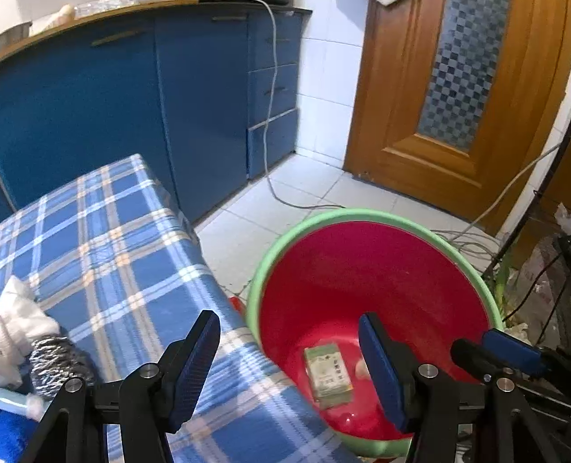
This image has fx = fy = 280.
From the viewpoint of this photo, point [474, 266] is 957mm away.
Between point [199, 35] and point [246, 144], the more distant from the lens is point [246, 144].
From the camera's viewpoint, the farther of point [373, 344] and point [289, 253] is point [289, 253].
